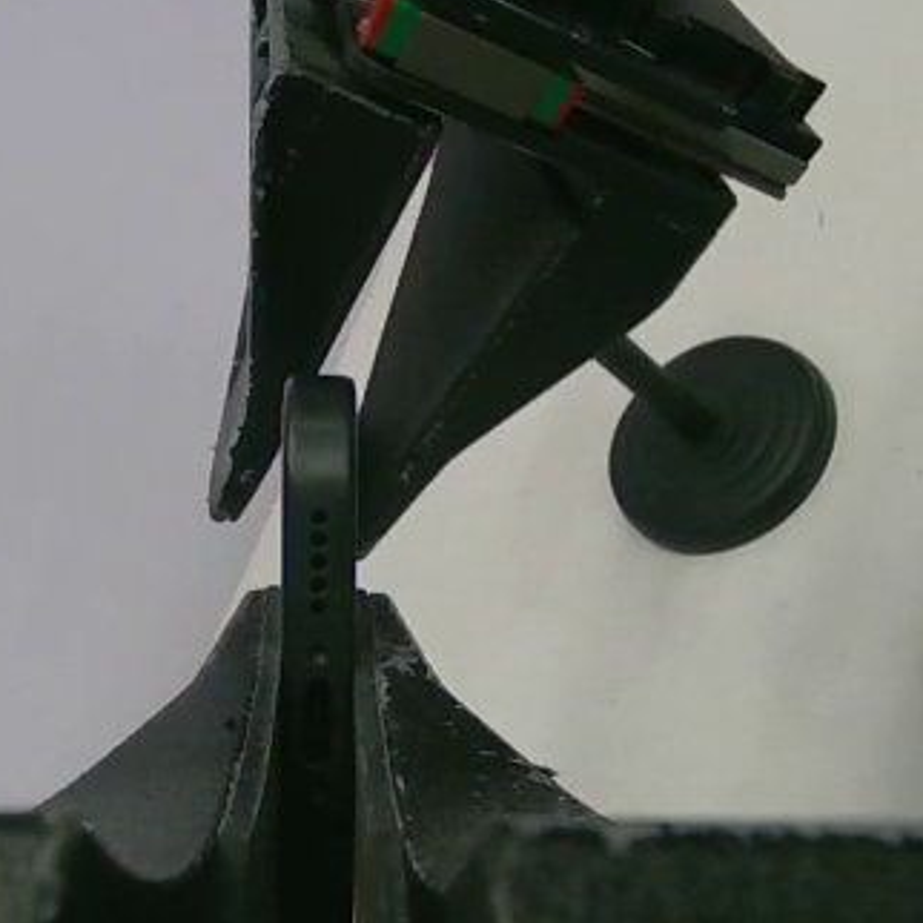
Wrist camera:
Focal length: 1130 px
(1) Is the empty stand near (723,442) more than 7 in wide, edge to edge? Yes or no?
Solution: no
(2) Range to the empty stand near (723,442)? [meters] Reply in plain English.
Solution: Along the camera's viewing axis, the empty stand near (723,442) is 0.520 m out.
